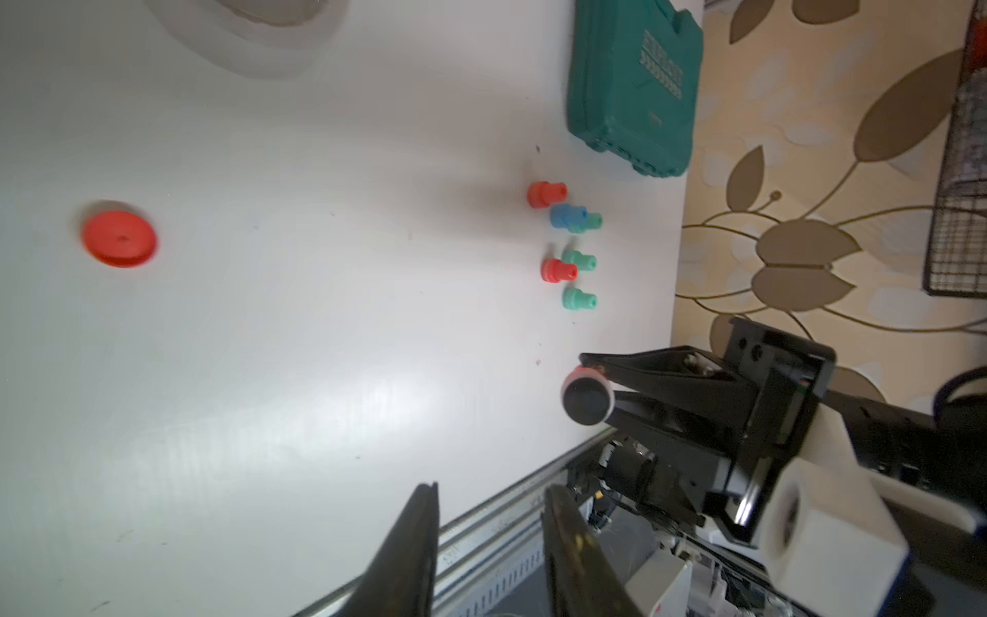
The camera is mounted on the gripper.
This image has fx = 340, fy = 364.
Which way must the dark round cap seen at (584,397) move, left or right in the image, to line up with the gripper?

Left.

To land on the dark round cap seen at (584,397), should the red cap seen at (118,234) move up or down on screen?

Down.

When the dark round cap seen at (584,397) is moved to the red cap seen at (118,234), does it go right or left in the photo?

Left.

